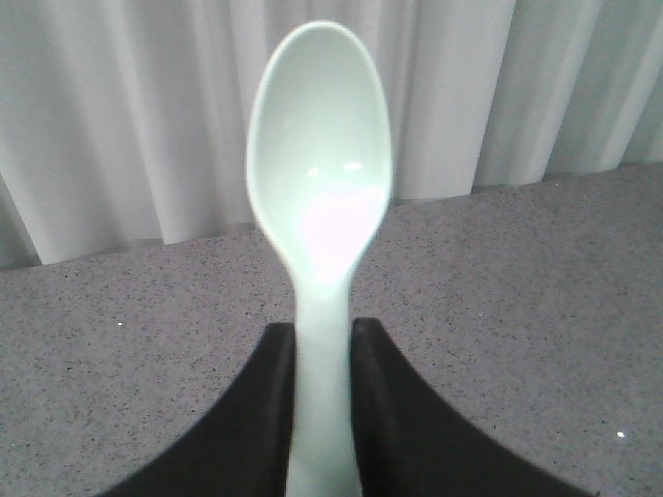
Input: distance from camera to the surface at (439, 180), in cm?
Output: 73.1cm
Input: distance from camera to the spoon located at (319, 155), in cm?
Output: 14.2cm
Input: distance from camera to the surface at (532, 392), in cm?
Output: 50.0cm
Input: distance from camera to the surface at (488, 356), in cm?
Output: 53.2cm
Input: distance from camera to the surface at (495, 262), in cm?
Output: 63.6cm
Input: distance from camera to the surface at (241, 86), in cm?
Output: 57.6cm
